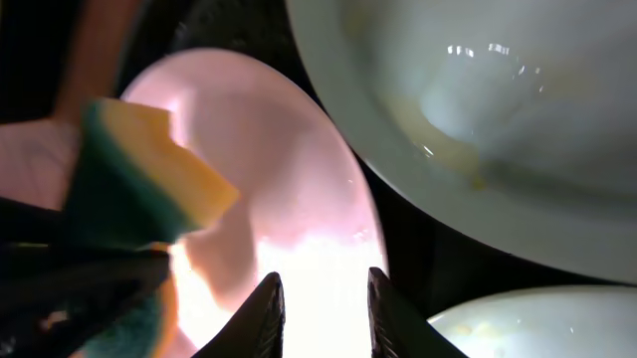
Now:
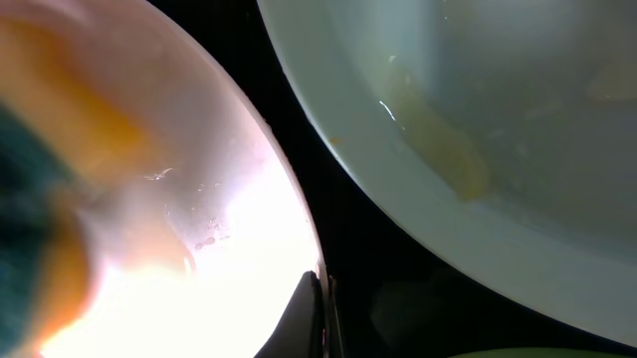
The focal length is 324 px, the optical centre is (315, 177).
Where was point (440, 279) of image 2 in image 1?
[476, 256]
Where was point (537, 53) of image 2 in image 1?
[532, 57]
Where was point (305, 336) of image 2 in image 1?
on the gripper
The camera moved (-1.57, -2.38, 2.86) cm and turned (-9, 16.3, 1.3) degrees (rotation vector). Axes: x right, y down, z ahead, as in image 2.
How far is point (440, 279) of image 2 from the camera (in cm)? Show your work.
In image 1: (476, 256)
Lens distortion: small
Corrected for the turn = (476, 256) rotated by (9, -16.3, -1.3) degrees = (371, 196)
Parallax in y = 196 - 279 = -83 px
Pixels from centre = 196 - 177 = 19 px
Depth = (focal length * move down - pixels from centre * move ahead) / parallax = (324 * (-2.38) - 19 * 2.86) / (-83) = (-771.12 - 54.34) / (-83) = -825.46 / (-83) = 9.9 cm
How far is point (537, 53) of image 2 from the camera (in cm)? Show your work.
In image 1: (532, 57)
Lens distortion: small
Corrected for the turn = (532, 57) rotated by (9, -16.3, -1.3) degrees = (424, 12)
Parallax in x = 424 - 537 = -113 px
Pixels from centre = 424 - 315 = 109 px
Depth = (focal length * move right - pixels from centre * move ahead) / parallax = (324 * (-1.57) - 109 * 2.86) / (-113) = (-508.68 - 311.74) / (-113) = -820.42 / (-113) = 7.3 cm
